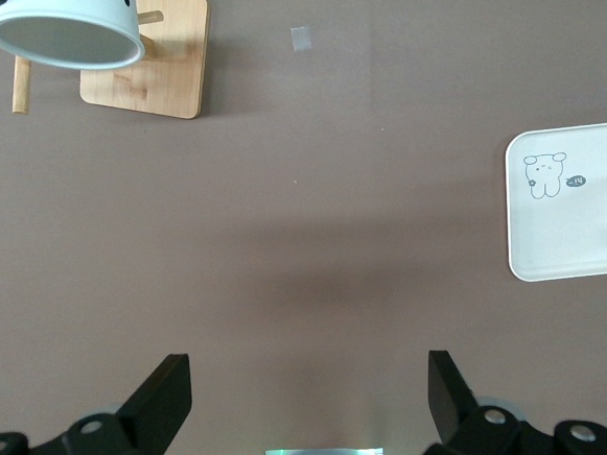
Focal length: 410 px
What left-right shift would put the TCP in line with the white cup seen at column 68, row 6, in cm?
Close to 16.4 cm left.

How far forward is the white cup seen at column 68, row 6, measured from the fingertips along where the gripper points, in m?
That'd be 0.111 m.

